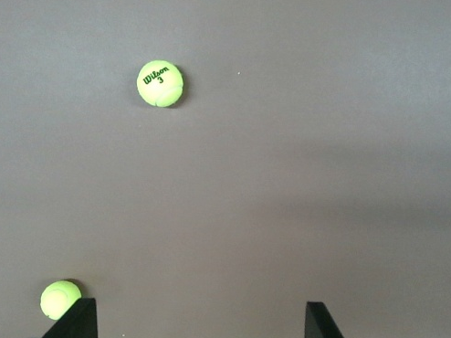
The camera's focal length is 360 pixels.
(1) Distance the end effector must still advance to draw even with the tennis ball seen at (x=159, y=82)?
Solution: ~14.5 in
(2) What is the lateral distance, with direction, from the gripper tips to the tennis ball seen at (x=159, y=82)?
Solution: Left by 3.3 in
